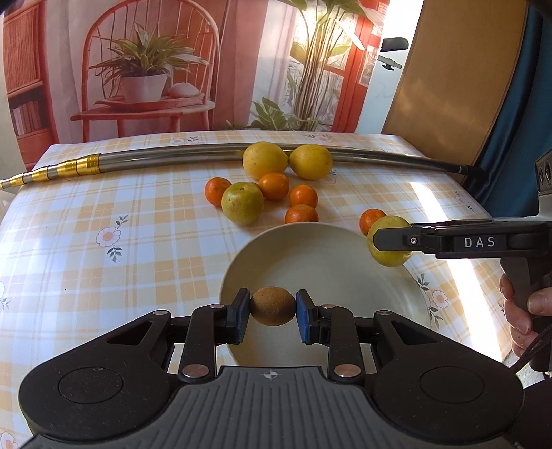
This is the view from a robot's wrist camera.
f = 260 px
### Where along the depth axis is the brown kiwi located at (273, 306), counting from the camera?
Approximately 13.4 cm

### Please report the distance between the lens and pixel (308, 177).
Approximately 36.6 cm

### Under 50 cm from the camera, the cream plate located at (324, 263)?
Yep

